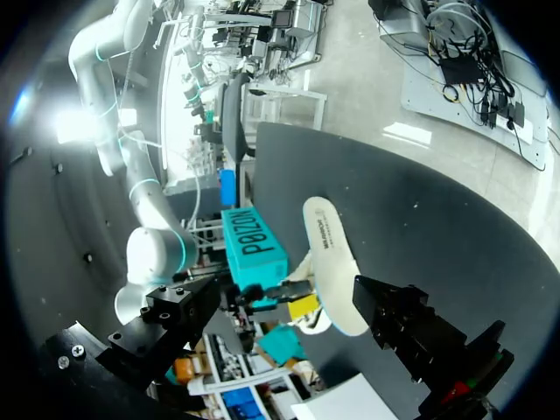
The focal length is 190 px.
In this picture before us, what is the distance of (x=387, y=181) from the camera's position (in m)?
0.214

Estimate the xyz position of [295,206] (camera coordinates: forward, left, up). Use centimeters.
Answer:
(47.6, -2.6, 2.1)

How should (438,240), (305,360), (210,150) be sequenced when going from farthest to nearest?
(210,150) → (305,360) → (438,240)

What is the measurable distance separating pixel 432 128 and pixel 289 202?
2.588 feet

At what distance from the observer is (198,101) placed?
110.1 cm

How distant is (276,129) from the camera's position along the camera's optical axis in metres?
0.524

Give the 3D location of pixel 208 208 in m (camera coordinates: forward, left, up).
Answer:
(1.907, 0.840, 0.070)

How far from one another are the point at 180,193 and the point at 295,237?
65.86 inches

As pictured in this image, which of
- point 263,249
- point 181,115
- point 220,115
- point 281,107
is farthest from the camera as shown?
point 181,115

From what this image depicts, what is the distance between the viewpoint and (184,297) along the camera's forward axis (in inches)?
2.64

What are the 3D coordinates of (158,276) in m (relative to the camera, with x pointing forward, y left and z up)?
(0.234, 0.203, -0.098)

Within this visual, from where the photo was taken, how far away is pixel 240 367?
158.4 centimetres

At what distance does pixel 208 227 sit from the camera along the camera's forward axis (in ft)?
13.004

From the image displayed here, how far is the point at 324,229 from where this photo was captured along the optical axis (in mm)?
301

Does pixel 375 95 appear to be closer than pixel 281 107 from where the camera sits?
Yes

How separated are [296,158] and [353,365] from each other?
0.513 metres

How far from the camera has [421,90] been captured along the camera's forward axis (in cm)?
53.8

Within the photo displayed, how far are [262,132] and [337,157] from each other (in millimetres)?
439

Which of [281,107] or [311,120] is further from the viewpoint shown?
[281,107]

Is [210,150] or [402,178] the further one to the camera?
[210,150]

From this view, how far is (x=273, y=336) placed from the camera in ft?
5.343

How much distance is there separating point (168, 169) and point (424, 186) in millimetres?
5694

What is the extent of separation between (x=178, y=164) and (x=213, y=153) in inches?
44.35
